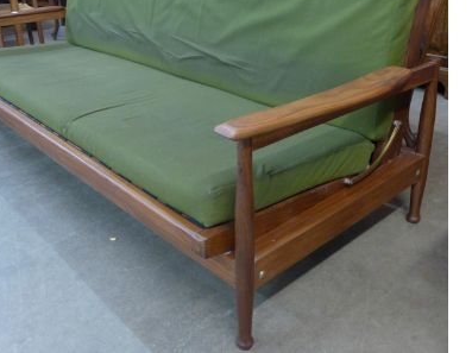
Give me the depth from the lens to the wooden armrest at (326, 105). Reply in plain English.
It's 2.38 meters away.

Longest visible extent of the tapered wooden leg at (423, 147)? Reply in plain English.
It's about 0.57 meters long.

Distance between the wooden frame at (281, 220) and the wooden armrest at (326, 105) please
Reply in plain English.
Somewhere around 0.45 meters.

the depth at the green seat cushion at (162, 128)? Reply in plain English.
About 2.82 meters from the camera.

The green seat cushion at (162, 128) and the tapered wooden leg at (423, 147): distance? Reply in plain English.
I get 1.02 meters.

